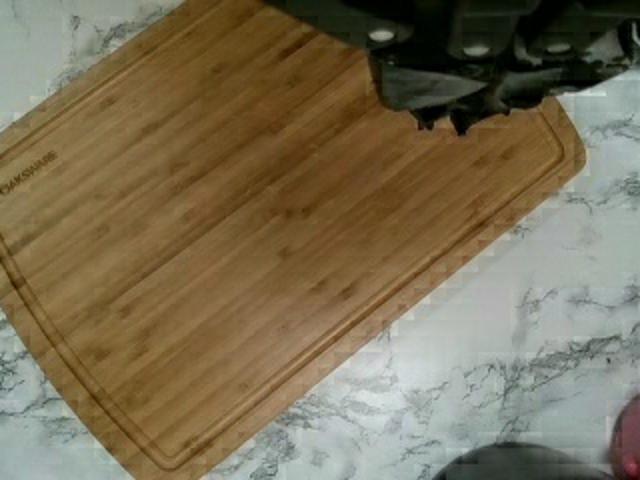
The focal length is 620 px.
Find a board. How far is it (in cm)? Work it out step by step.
Pixel: (233, 231)
Edges: (138, 37), (375, 331)
Size in pixels = √((375 − 138)² + (331 − 37)²) = 378 px
Physical size ≈ 29.1 cm
Depth = focal length × physical size ÷ size in pixels = 620 × 29.1 ÷ 378 = 47.7 cm
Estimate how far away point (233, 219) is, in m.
0.45
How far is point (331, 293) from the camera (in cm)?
44.3
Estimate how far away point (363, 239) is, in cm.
45.0
